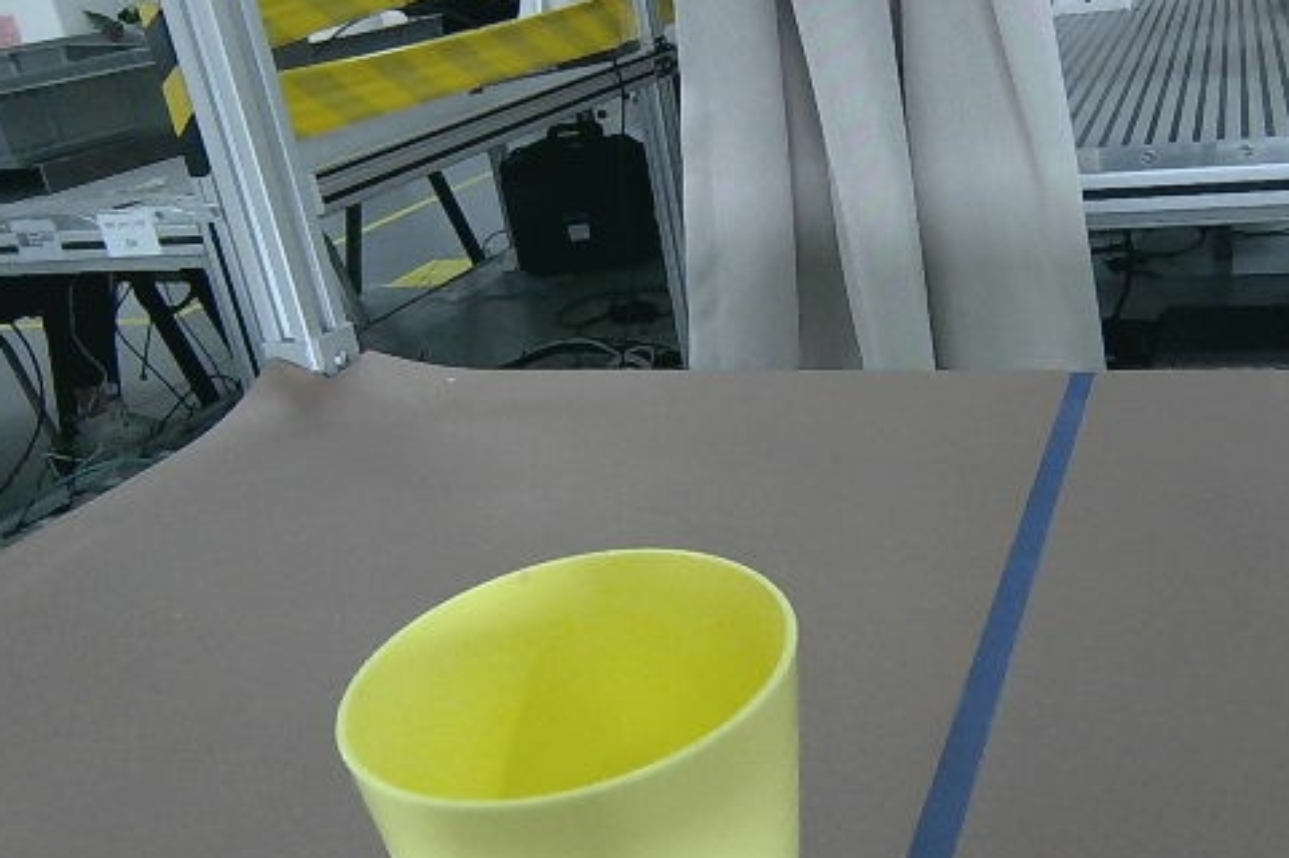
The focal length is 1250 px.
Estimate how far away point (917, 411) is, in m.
0.513
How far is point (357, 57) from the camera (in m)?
1.643
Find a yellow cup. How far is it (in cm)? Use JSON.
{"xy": [566, 746], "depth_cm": 25.2}
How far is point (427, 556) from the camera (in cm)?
44.7
